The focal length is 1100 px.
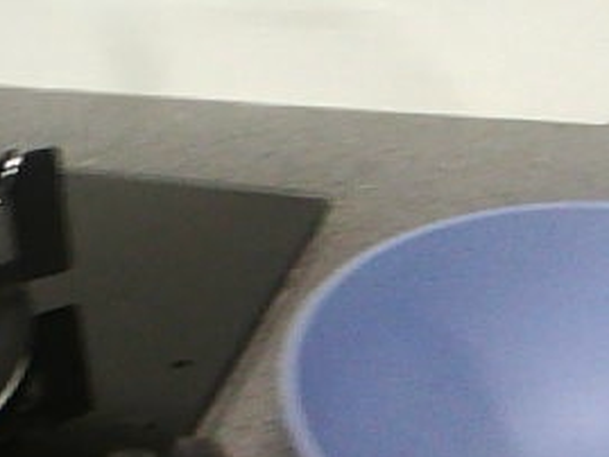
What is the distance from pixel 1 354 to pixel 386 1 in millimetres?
268

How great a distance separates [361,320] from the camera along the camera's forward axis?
11.17 inches

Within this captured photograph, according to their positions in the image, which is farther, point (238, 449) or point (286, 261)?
point (286, 261)

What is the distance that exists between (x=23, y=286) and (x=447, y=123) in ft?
0.769

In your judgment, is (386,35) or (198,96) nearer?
(386,35)

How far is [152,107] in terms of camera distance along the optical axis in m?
0.573

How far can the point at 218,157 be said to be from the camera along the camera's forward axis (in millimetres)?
516

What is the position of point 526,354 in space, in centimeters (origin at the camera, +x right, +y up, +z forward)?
(6.0, -3.4, 31.2)

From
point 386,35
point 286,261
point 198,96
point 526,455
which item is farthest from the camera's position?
point 198,96

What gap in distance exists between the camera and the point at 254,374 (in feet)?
1.211

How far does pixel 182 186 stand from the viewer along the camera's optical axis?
0.477 meters

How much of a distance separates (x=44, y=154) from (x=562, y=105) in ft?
0.869

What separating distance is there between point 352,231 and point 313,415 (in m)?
0.199

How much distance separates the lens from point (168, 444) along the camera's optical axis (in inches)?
12.93

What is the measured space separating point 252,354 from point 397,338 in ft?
0.316

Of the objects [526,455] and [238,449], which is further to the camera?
[238,449]

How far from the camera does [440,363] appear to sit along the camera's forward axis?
304 millimetres

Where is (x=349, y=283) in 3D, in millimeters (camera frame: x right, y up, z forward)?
(11, -14, 282)

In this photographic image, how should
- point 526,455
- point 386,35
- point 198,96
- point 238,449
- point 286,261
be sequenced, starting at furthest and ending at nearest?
point 198,96
point 386,35
point 286,261
point 238,449
point 526,455

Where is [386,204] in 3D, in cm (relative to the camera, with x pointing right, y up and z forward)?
(3.3, 1.0, 46.6)

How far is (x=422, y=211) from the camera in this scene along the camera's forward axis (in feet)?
1.513

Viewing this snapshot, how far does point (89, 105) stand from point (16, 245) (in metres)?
0.209

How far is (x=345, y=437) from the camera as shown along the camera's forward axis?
270 mm
